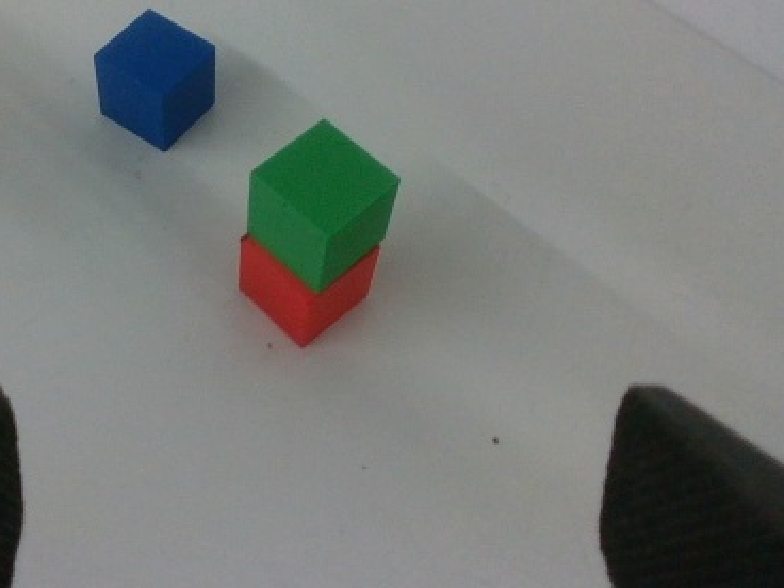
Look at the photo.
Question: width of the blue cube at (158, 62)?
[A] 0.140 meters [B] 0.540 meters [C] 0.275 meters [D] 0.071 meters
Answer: D

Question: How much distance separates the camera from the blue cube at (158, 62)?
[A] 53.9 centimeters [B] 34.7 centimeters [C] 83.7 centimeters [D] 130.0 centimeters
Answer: A

